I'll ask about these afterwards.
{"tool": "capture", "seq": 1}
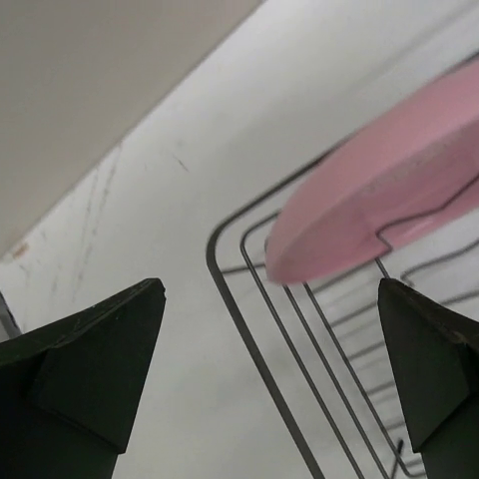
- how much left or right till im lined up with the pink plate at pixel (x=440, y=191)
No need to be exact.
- Right: 10 centimetres.
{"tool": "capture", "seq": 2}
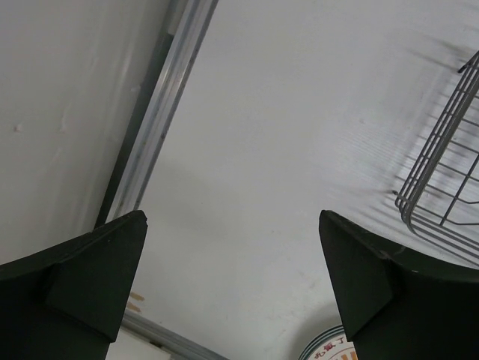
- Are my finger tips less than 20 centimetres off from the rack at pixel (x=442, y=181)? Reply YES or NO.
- NO.
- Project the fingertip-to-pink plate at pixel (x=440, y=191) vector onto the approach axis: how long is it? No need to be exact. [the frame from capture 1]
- 9 centimetres.
